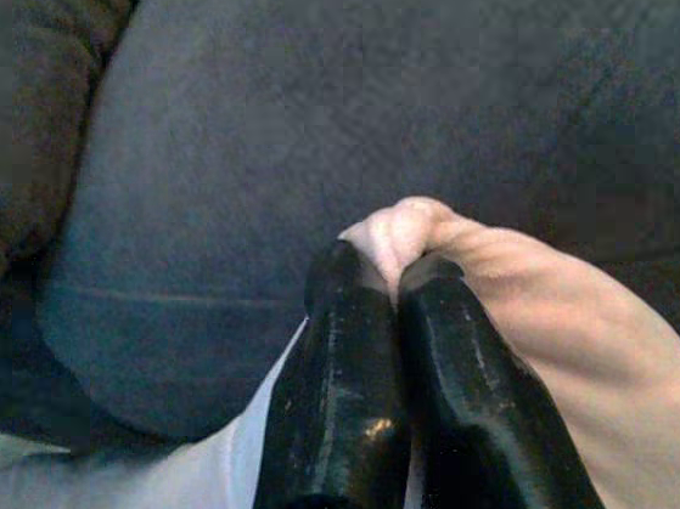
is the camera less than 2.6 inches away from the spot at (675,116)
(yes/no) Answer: No.
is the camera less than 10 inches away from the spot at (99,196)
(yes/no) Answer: Yes.
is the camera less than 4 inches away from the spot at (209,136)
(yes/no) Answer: No.
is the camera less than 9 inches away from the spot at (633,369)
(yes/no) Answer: Yes.
